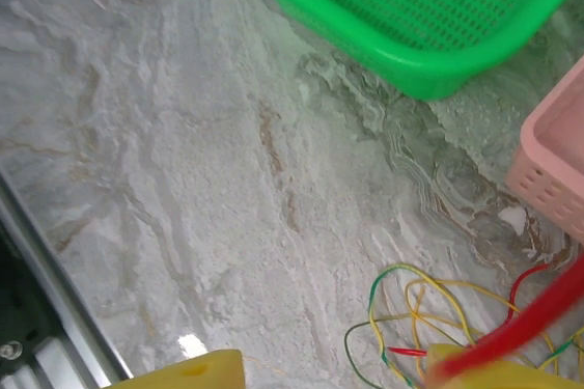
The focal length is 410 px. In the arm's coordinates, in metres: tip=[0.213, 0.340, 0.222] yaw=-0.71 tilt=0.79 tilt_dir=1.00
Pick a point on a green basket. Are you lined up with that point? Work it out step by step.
Green basket: at (428, 25)
Where the gripper would land if it went straight down: (374, 358)
Offset right in the image ≈ 0.061 m
Offset up in the image ≈ 0.269 m
Image right, in the arm's axes = (cos(yaw), sin(yaw)) = (cos(-0.71), sin(-0.71)) = (0.758, -0.652)
Image up, in the arm's axes = (-sin(yaw), cos(yaw)) = (0.652, 0.758)
Move = offset right × image right + offset up × image up = 0.061 × (0.758, -0.652) + 0.269 × (0.652, 0.758) = (0.222, 0.164) m
New position = tip + move = (0.213, 0.340) + (0.222, 0.164) = (0.435, 0.504) m
Distance to move = √(0.222² + 0.164²) = 0.276 m
Lined up (within 0.02 m)? 0.276 ≥ 0.02, so no
